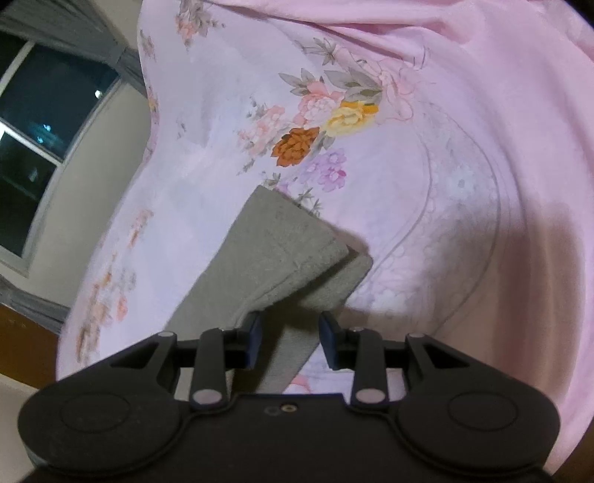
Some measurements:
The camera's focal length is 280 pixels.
The camera's distance to the point at (115, 87) comes out to 137.5 centimeters.
The point at (116, 238) sits 75.2 centimeters from the camera.
In the real scene, the point at (365, 116) and the point at (505, 113) are separated by 14.2 centimeters, point to point.
The z-distance from the camera to the point at (401, 133) is 20.8 centimeters.
